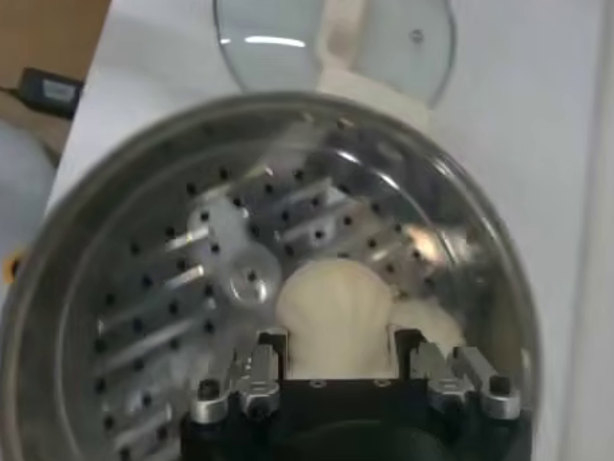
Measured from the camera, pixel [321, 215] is 13 in away.
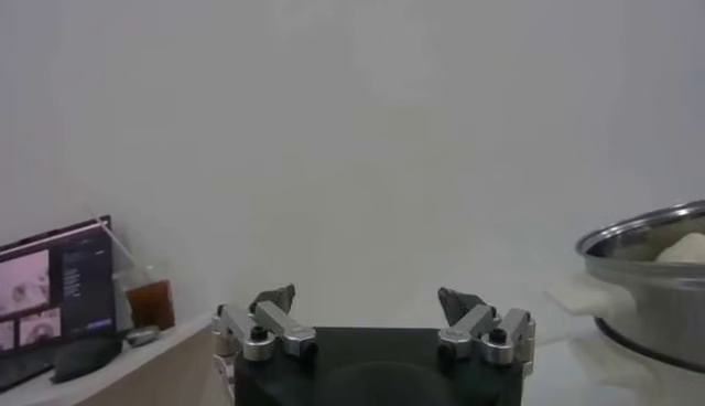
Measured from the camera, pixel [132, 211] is 32 in away.
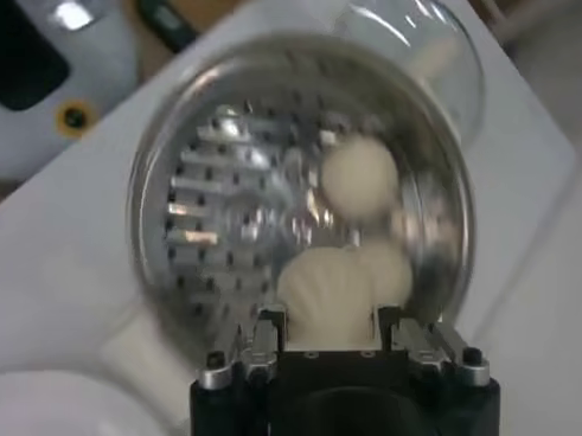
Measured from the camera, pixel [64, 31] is 37 in away.
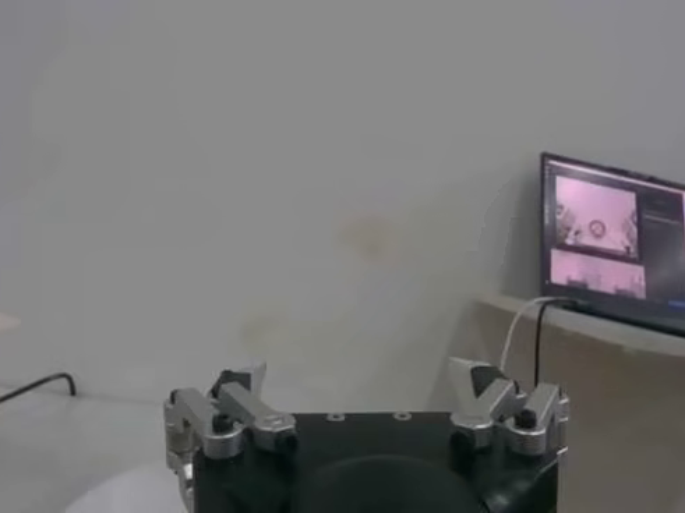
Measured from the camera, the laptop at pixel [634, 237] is 30 in away.
